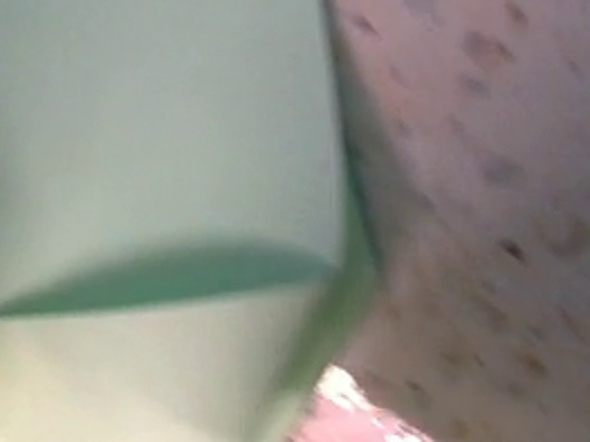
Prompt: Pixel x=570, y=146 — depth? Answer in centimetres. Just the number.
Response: 9.1

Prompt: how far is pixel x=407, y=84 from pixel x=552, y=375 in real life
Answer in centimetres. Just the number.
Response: 3.4

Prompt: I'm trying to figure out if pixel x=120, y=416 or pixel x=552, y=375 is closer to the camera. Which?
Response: pixel x=552, y=375

